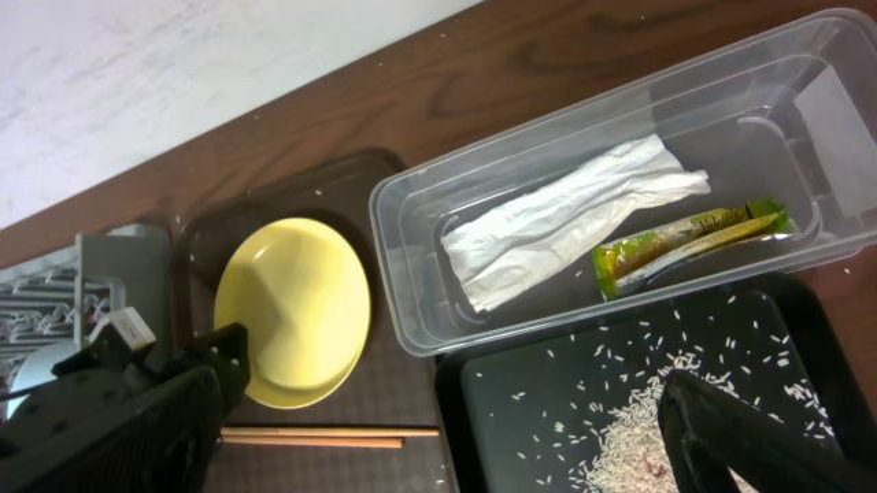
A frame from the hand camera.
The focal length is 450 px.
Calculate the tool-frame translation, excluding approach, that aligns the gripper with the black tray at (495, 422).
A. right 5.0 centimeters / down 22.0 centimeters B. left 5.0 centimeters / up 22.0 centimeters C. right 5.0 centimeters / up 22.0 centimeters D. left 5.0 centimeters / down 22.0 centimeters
A
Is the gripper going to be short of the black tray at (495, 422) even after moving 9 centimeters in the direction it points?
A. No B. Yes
B
